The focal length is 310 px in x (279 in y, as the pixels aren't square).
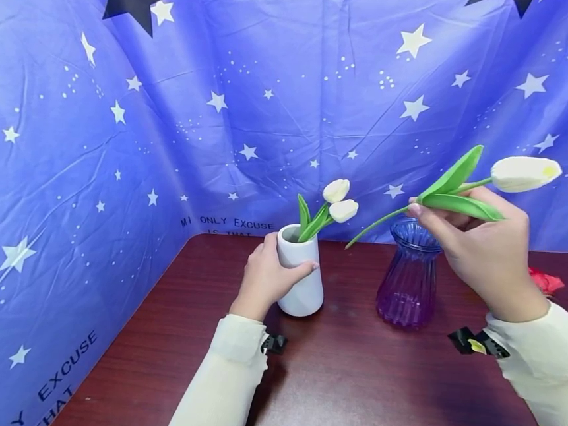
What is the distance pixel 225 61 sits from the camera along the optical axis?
1.897 feet

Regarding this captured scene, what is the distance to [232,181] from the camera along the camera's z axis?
755 millimetres

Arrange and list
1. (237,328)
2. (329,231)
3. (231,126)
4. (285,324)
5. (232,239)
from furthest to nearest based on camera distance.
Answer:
(232,239)
(329,231)
(231,126)
(285,324)
(237,328)

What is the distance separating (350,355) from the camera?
1.802 ft

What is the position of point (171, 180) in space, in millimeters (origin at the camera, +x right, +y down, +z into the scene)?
(-276, -89, 757)

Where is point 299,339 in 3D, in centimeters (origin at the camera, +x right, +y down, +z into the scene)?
(2.8, 25.9, 57.7)

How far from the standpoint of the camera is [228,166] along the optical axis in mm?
734

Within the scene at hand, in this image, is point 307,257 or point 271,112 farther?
point 271,112

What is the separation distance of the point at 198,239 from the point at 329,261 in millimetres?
371

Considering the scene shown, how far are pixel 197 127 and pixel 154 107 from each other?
95 millimetres

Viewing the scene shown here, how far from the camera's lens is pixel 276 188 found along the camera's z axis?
744 millimetres

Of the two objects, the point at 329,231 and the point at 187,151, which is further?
the point at 329,231

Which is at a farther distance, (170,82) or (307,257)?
(170,82)

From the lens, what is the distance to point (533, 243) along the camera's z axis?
78.9 cm

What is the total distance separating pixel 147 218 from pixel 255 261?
1.022 feet

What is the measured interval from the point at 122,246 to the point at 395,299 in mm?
509

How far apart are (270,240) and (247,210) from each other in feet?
0.960

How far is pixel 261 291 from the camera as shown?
46.1 cm

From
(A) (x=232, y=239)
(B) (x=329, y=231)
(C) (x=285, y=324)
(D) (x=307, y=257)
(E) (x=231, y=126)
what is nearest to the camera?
(D) (x=307, y=257)

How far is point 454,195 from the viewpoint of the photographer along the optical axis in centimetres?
30.3

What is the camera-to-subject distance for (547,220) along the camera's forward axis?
0.740 m

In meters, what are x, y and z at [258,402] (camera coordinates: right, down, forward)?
(-0.039, 0.326, 0.487)

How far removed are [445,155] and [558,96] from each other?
8.08 inches
